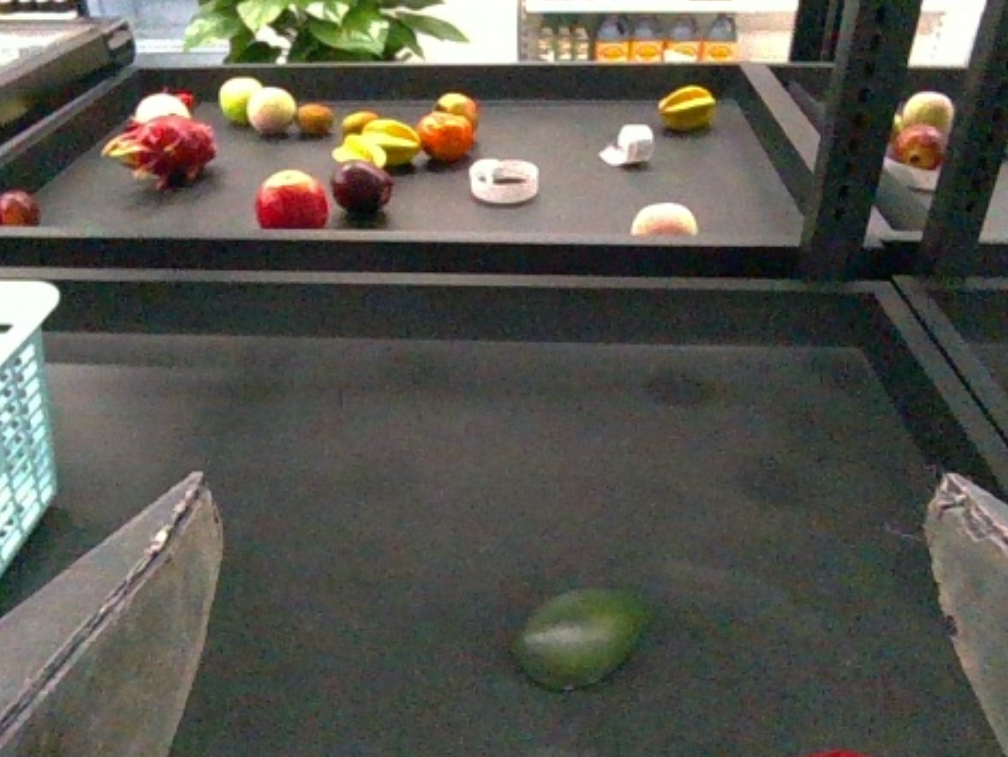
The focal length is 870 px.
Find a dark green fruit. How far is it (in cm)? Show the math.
Location: (579, 635)
Edge pixels: (534, 682), (625, 591)
Span in the image = sqrt((625 - 534)^2 + (682 - 591)^2) = 129 px
Physical span ≈ 8.4 cm
Distance from the camera = focal length * physical span / span in the image = 870 * 8.4 / 129 = 56.7 cm
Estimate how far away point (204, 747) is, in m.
0.54
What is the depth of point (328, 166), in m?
1.35
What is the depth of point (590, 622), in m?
0.56
